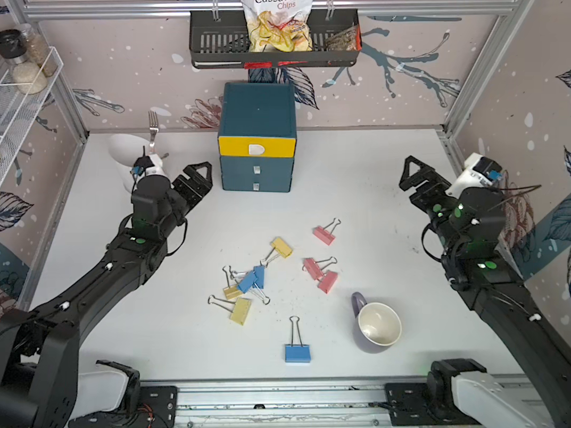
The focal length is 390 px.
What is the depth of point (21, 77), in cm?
84.2
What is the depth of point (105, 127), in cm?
126.1
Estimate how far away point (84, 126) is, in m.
1.253
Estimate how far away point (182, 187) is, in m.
0.755
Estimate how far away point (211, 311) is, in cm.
88.6
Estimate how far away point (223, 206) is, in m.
0.961
